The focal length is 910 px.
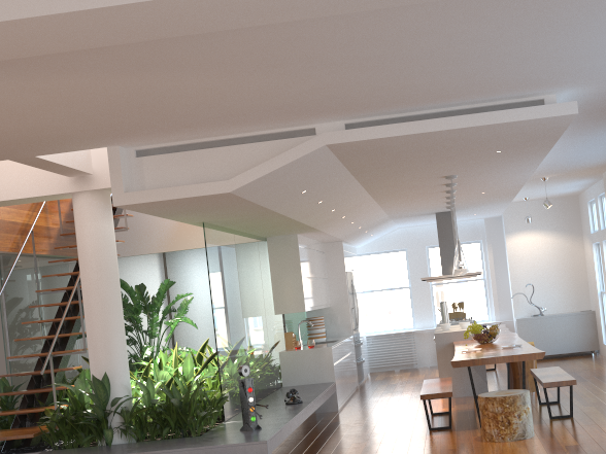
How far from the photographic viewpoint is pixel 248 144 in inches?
270

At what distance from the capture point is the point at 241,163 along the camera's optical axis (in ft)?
22.5

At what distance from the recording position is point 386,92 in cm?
594

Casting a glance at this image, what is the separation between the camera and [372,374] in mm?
15947

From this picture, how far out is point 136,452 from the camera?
7265mm

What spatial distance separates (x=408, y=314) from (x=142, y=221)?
19.3 ft

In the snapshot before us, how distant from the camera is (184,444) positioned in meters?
7.40

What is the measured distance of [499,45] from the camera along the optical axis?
504cm

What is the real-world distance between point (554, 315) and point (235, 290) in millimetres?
7283

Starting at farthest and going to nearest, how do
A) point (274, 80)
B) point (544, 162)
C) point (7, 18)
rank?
point (544, 162), point (274, 80), point (7, 18)

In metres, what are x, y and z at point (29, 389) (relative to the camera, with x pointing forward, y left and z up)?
(9.01, 2.65, -1.59)

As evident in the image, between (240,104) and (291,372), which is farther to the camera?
(291,372)

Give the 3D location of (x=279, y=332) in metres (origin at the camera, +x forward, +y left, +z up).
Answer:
(11.75, 0.30, -1.35)

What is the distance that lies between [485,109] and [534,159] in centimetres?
216

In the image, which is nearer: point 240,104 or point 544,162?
point 240,104

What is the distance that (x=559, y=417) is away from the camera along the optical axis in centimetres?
873

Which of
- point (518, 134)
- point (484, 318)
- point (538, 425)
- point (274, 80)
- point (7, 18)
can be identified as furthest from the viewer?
point (484, 318)

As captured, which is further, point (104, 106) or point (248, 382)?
point (248, 382)

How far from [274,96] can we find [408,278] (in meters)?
11.0

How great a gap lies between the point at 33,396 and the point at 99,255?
6.23 feet

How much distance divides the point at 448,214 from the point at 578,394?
413cm

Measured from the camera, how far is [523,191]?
45.1 feet

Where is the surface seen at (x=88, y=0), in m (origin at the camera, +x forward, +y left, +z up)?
(3.62, 0.82, 0.86)
